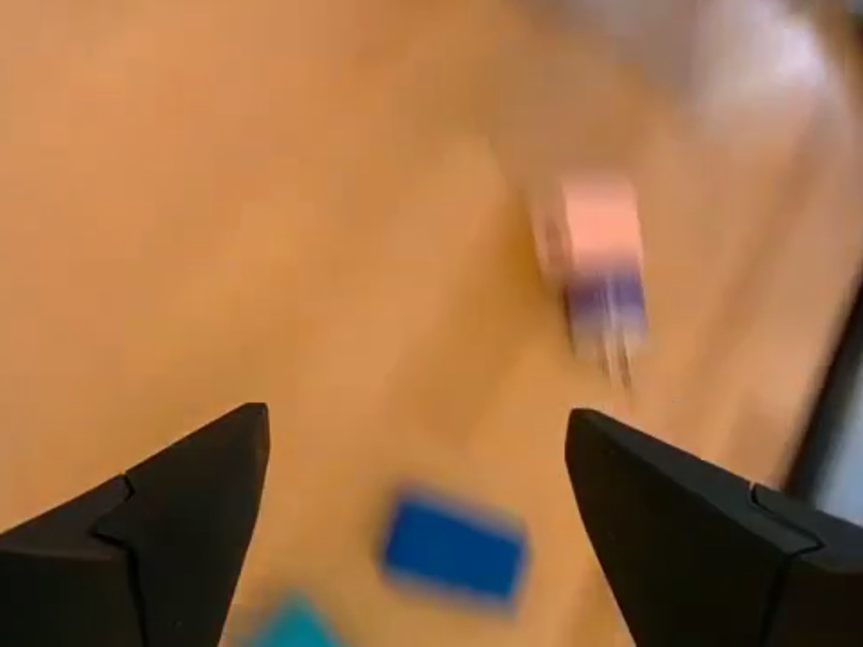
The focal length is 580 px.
- What's the camera's distance to the blue block at pixel column 453, row 549 (cm)? Digits only.
= 25.9
- How wide is the blue block at pixel column 453, row 549 where the fingers would close on it (cm)? Digits only.
= 4.0
